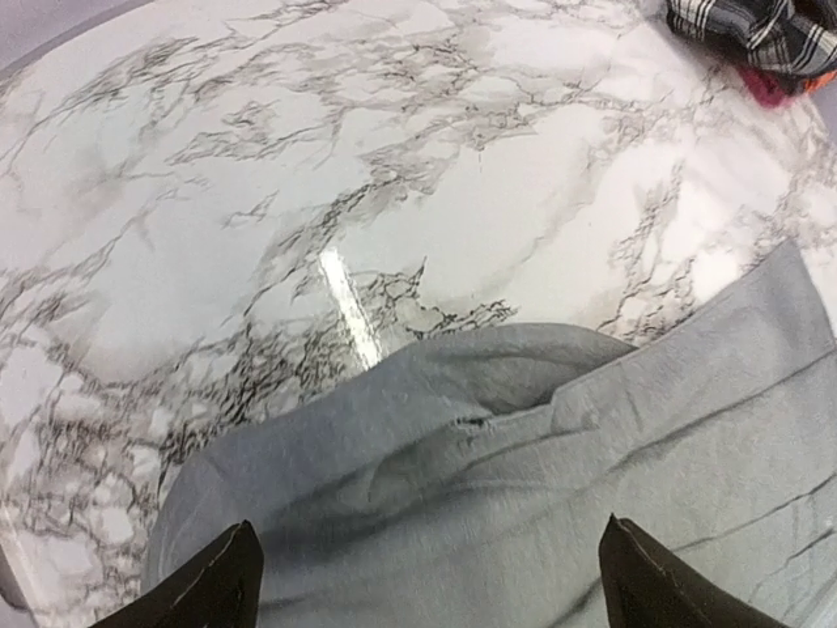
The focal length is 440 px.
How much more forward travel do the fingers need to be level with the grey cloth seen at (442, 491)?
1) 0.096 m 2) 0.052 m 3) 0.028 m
1

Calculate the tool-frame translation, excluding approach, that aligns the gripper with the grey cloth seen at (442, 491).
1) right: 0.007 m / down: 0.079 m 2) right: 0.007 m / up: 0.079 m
1

